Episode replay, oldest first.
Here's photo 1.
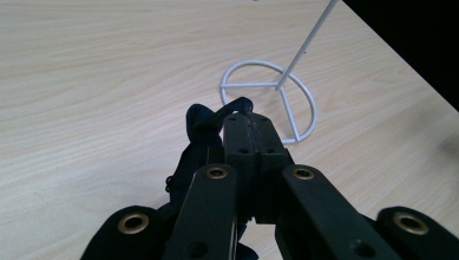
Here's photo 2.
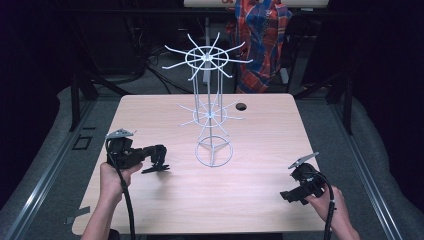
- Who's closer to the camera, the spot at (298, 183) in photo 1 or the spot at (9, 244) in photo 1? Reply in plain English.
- It's the spot at (298, 183) in photo 1.
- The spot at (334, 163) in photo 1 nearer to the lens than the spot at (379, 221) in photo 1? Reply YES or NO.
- NO.
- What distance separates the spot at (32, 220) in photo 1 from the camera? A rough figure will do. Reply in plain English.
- It's about 194 mm away.
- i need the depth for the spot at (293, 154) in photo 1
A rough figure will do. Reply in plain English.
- Around 308 mm.
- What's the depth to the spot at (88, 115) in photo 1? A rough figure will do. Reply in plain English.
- I'd estimate 255 mm.
